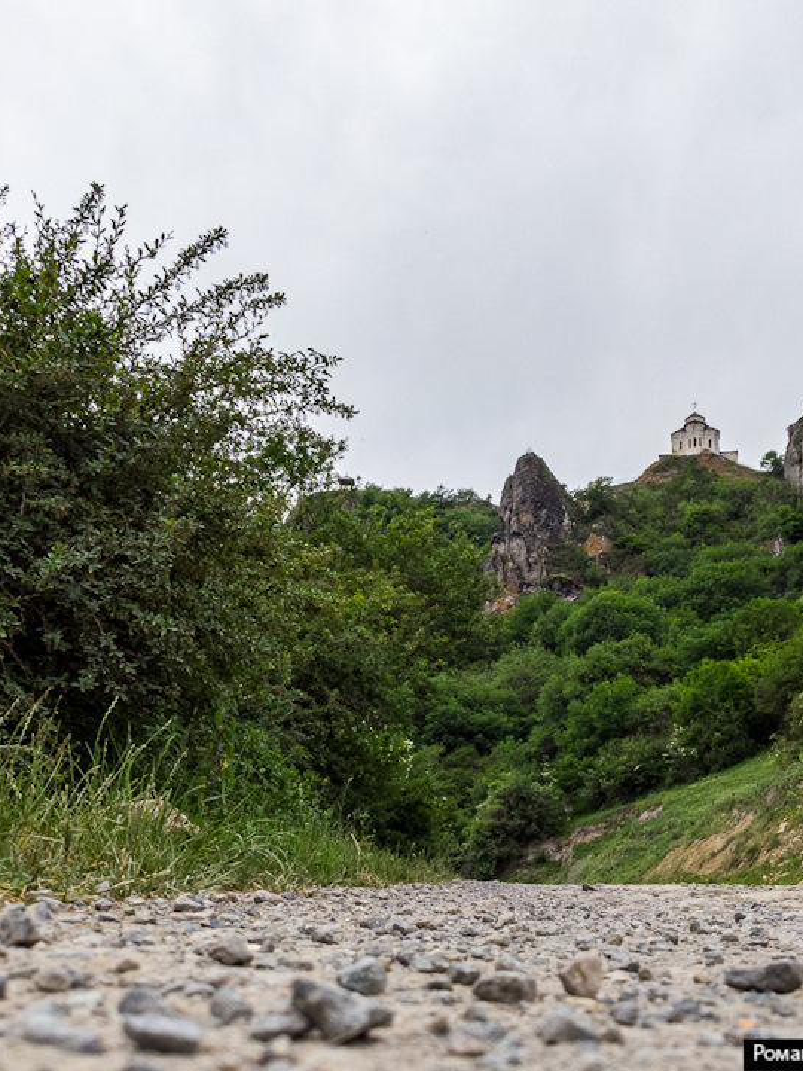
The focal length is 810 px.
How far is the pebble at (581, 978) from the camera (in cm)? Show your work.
Edges: (588, 952), (588, 998)
Physical span ≈ 11.3 cm
Span in the image = 998 − 952 = 46 px
Depth = focal length × physical span ÷ span in the image = 810 × 11.3 ÷ 46 = 199.0 cm
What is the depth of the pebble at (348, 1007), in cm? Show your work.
Edges: (292, 988), (390, 1022)
Physical span ≈ 18.5 cm
Span in the image = √((390 − 292)² + (1022 − 988)²) = 104 px
Depth = focal length × physical span ÷ span in the image = 810 × 18.5 ÷ 104 = 144.1 cm
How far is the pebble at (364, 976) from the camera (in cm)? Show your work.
Edges: (336, 976), (386, 976)
Physical span ≈ 11.7 cm
Span in the image = 386 − 336 = 50 px
Depth = focal length × physical span ÷ span in the image = 810 × 11.7 ÷ 50 = 189.5 cm
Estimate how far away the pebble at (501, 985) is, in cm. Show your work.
Edges: (473, 987), (537, 986)
Physical span ≈ 14.6 cm
Span in the image = √((537 − 473)² + (987 − 986)²) = 64 px
Depth = focal length × physical span ÷ span in the image = 810 × 14.6 ÷ 64 = 184.8 cm
